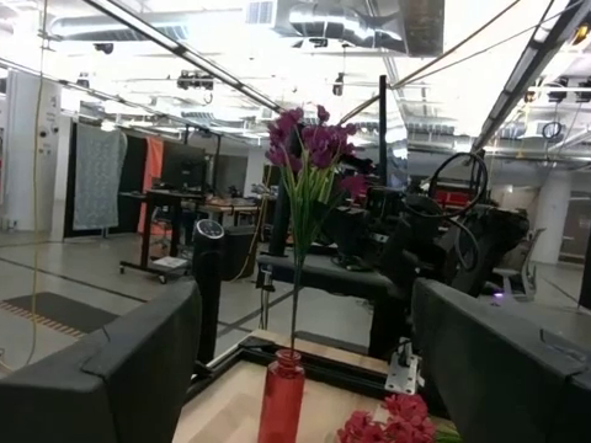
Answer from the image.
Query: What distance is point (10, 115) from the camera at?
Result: About 5.00 metres.
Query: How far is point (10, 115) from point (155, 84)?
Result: Roughly 1.92 metres.
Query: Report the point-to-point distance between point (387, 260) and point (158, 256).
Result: Best guess: 4.42 metres.
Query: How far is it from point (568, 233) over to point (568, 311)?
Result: Straight line: 1.25 metres.
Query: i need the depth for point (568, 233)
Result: About 5.27 metres from the camera.
